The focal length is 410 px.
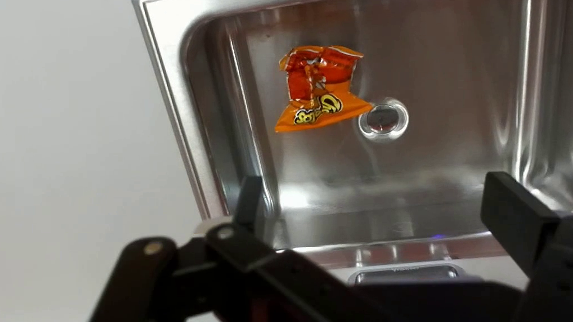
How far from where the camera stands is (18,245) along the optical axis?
569 mm

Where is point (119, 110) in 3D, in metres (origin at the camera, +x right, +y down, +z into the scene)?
(-0.186, -0.056, 0.461)

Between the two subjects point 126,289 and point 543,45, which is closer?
point 126,289

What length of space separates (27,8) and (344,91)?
0.35 m

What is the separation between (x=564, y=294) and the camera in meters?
0.08

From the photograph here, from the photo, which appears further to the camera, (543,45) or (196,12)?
(543,45)

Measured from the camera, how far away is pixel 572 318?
73 millimetres

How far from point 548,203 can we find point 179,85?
46.3 centimetres

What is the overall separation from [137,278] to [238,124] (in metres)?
0.44

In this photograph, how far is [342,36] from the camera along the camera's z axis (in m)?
0.50

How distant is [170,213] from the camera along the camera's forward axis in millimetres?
522

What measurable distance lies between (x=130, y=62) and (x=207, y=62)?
0.09 meters

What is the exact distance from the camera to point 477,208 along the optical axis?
572 millimetres

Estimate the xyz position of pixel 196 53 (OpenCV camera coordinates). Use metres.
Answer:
(-0.100, -0.119, 0.453)

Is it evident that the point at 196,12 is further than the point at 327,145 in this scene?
No

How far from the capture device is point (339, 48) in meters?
0.49

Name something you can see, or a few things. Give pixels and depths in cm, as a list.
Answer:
- round metal drain [383, 119]: 54.6 cm

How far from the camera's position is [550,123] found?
1.610 ft
